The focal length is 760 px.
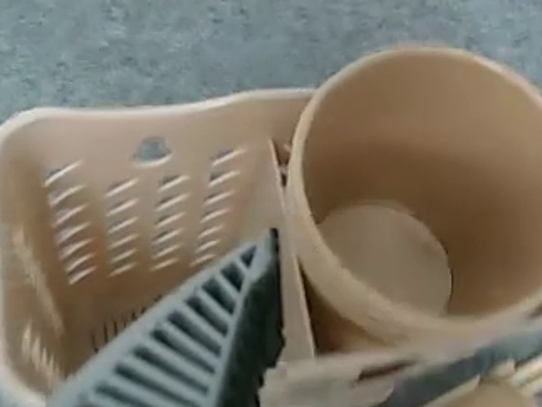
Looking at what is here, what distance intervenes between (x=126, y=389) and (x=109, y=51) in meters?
0.314

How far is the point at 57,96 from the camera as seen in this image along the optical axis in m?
0.375

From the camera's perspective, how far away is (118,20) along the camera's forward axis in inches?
15.54

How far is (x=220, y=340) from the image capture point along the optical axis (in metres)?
0.106

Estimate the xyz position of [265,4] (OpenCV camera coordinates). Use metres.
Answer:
(-0.003, -0.109, 0.413)

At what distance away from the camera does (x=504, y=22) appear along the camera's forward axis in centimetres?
39.9

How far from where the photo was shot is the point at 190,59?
1.289ft

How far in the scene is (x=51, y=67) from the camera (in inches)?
14.93

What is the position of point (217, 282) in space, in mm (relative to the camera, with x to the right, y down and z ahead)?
(-8, 12, 117)

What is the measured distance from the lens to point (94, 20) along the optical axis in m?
0.391

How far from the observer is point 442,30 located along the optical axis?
0.404m

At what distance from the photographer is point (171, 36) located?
39.7 cm

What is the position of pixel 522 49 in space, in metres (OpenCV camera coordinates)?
(0.134, -0.082, 0.393)
